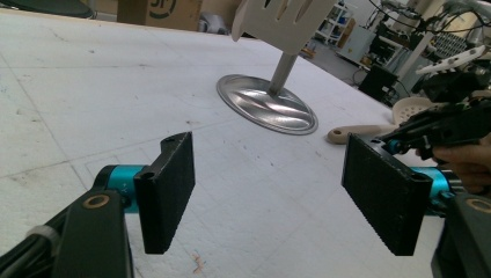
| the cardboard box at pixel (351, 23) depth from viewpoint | 368.0 centimetres. |
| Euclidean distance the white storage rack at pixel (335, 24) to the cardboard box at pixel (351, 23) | 22.9 centimetres. |
